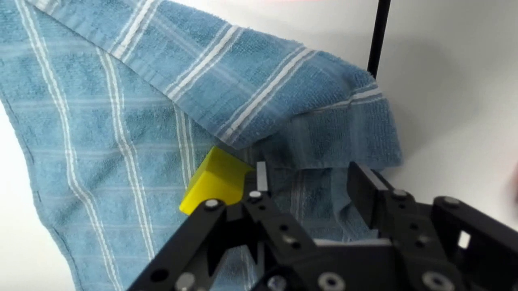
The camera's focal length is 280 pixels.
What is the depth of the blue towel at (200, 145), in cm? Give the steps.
Actual size: about 37.5 cm
Endpoints: (20, 145), (398, 145)
Apparent size = 398 - 20 = 378 px
Distance from the camera = focal length * actual size / apparent size = 280 * 37.5 / 378 = 27.8 cm
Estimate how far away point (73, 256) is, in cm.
34.6
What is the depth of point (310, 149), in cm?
27.2
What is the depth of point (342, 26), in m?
0.226
